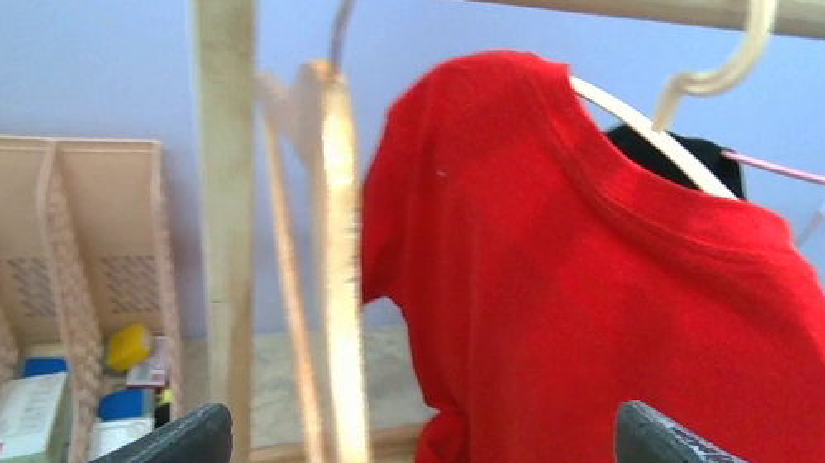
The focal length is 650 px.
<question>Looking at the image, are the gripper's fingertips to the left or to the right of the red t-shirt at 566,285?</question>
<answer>left</answer>
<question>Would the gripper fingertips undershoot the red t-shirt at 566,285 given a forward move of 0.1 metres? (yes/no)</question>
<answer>yes</answer>
